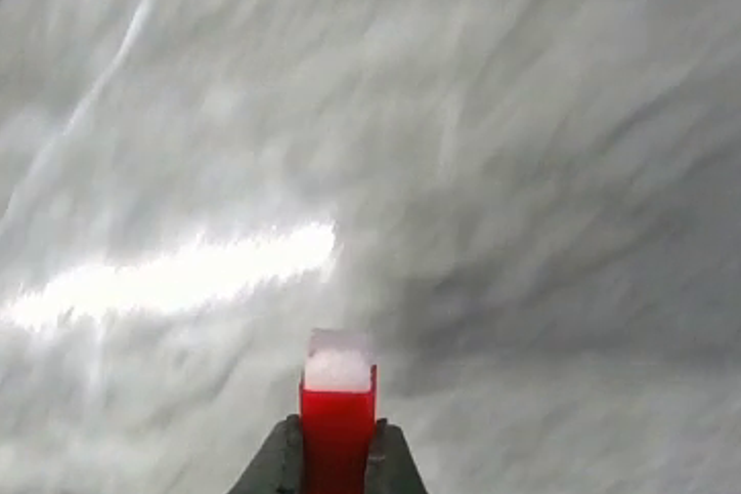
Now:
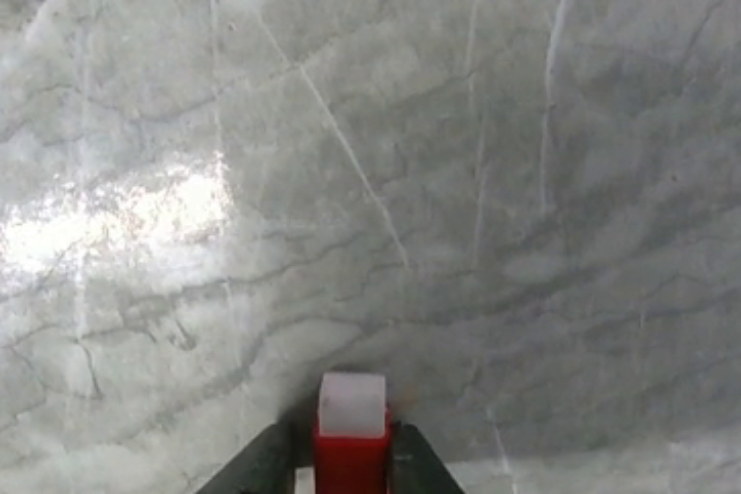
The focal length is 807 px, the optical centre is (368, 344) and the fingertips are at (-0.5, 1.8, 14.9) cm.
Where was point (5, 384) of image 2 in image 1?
[40, 384]
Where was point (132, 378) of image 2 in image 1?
[136, 384]
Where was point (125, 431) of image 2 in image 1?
[131, 427]
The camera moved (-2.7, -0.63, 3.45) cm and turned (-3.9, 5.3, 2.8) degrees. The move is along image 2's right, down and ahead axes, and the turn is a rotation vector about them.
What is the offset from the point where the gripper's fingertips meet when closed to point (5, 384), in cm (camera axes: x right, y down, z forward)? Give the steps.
In image 1: (40, 384)
Lens distortion: small
With the camera's turn undone = (40, 384) rotated by (3.9, -5.3, -2.8) degrees = (-49, 348)
Disparity in x = -49 − 5 = -54 px
Pixels from centre = -49 − 368 = -417 px
Depth = (focal length × move right − pixels from centre × move ahead) ÷ disparity = (807 × (-2.7) − (-417) × 3.45) ÷ (-54) = (-2178.9 − (-1438.65)) ÷ (-54) = -740.25 ÷ (-54) = 13.7 cm
Right of the camera = (x − centre x) × depth ÷ focal length = (5 − 368) × 13.7 ÷ 807 = -6.2 cm
Down from the camera = (y − centre y) × depth ÷ focal length = (384 − 344) × 13.7 ÷ 807 = 0.7 cm
Offset = (right, down, depth) − fingertips = (-6.2, 0.7, 13.7) − (-0.5, 1.8, 14.9) = (-5.7, -1.1, -1.2) cm
Is that point where the fingertips would close? no
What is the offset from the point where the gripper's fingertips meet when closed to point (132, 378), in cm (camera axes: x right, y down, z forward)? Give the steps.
In image 1: (136, 384)
Lens distortion: small
With the camera's turn undone = (136, 384) rotated by (3.9, -5.3, -2.8) degrees = (54, 343)
Disparity in x = 54 − 132 = -78 px
Pixels from centre = 54 − 368 = -314 px
Depth = (focal length × move right − pixels from centre × move ahead) ÷ disparity = (807 × (-2.7) − (-314) × 3.45) ÷ (-78) = (-2178.9 − (-1083.3)) ÷ (-78) = -1095.6 ÷ (-78) = 14.0 cm
Right of the camera = (x − centre x) × depth ÷ focal length = (132 − 368) × 14.0 ÷ 807 = -4.1 cm
Down from the camera = (y − centre y) × depth ÷ focal length = (378 − 344) × 14.0 ÷ 807 = 0.6 cm
Offset = (right, down, depth) − fingertips = (-4.1, 0.6, 14.0) − (-0.5, 1.8, 14.9) = (-3.6, -1.2, -0.9) cm
Is that point where the fingertips would close? maybe
